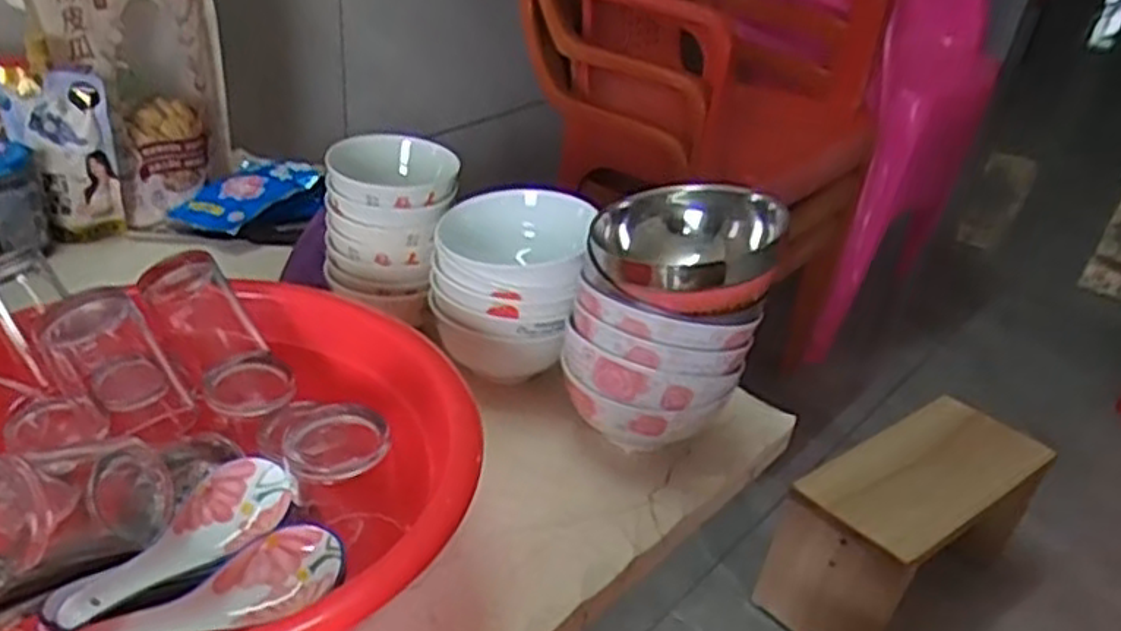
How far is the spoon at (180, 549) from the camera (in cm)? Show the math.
Edges: (42, 622), (288, 472)
Actual size across the line of sight ≈ 13.3 cm
Apparent size = √((288 - 42)² + (622 - 472)²) = 288 px
Focal length ≈ 880 px
Distance from the camera = focal length · actual size / apparent size = 880 · 13.3 / 288 = 40.6 cm
